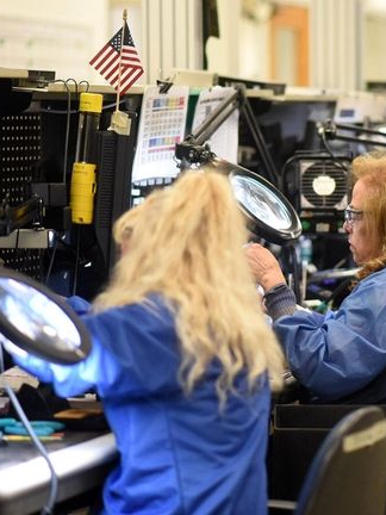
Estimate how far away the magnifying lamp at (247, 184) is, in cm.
569.1
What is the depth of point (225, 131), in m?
6.733
